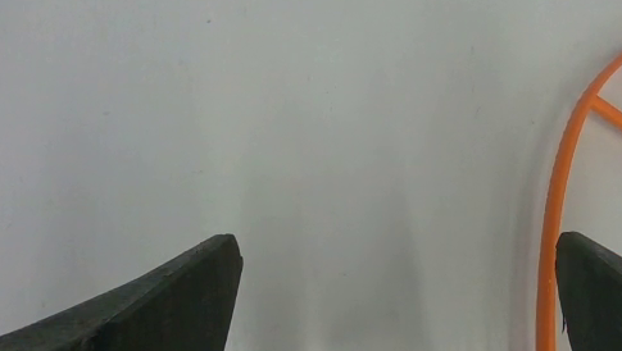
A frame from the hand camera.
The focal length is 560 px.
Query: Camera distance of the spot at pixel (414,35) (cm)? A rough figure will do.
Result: 27
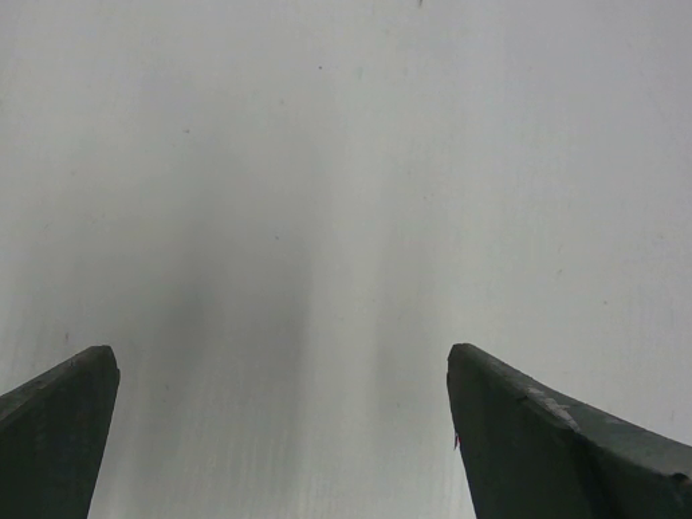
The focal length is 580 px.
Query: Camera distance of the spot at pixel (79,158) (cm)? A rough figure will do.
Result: 19
